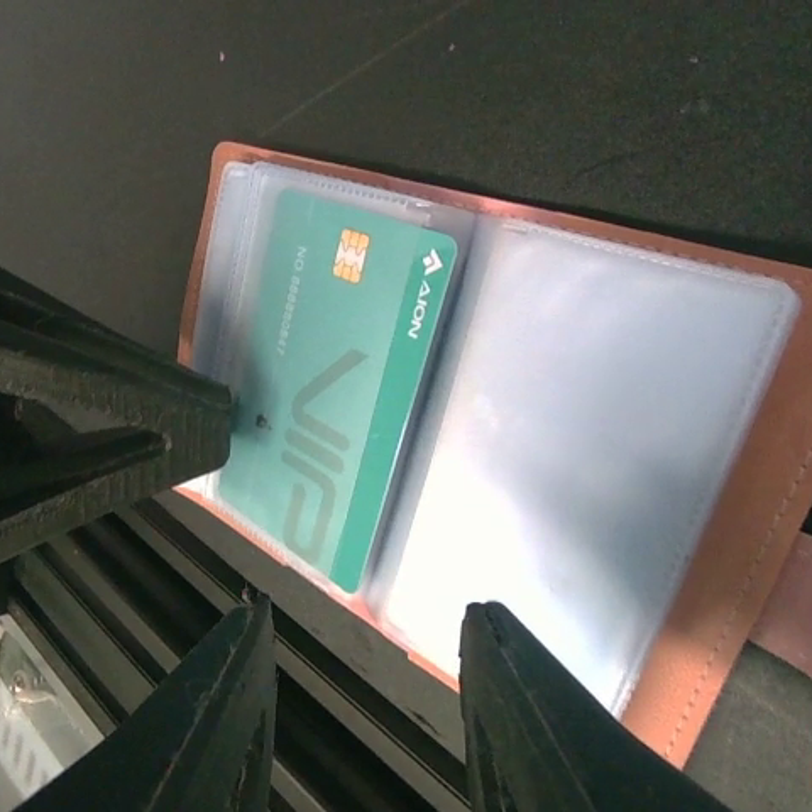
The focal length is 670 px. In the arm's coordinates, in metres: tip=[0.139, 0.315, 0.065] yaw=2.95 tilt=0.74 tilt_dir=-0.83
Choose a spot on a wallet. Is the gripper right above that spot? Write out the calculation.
Wallet: pixel (623, 405)
Spot straight below the gripper: (500, 568)
Offset right in the picture ≈ 0.023 m
Offset up in the picture ≈ 0.032 m
Picture right, in the arm's axes = (cos(yaw), sin(yaw)) = (cos(2.95), sin(2.95)) = (-0.982, 0.190)
Picture up, in the arm's axes = (-sin(yaw), cos(yaw)) = (-0.190, -0.982)
Move = offset right × picture right + offset up × picture up = 0.023 × (-0.982, 0.190) + 0.032 × (-0.190, -0.982) = (-0.029, -0.027) m
Goal = tip + move = (0.139, 0.315) + (-0.029, -0.027) = (0.110, 0.288) m
Length of the move = √((-0.029)² + (-0.027)²) = 0.040 m
Lined up (within 0.02 m)? 0.040 ≥ 0.02, so no
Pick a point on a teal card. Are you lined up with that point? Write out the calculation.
Teal card: pixel (352, 278)
Spot straight below the gripper: (500, 568)
Offset right in the picture ≈ -0.035 m
Offset up in the picture ≈ 0.060 m
Picture right, in the arm's axes = (cos(yaw), sin(yaw)) = (cos(2.95), sin(2.95)) = (-0.982, 0.190)
Picture up, in the arm's axes = (-sin(yaw), cos(yaw)) = (-0.190, -0.982)
Move = offset right × picture right + offset up × picture up = -0.035 × (-0.982, 0.190) + 0.060 × (-0.190, -0.982) = (0.023, -0.066) m
Goal = tip + move = (0.139, 0.315) + (0.023, -0.066) = (0.162, 0.249) m
Length of the move = √(0.023² + (-0.066)²) = 0.070 m
Lined up (within 0.02 m)? 0.070 ≥ 0.02, so no
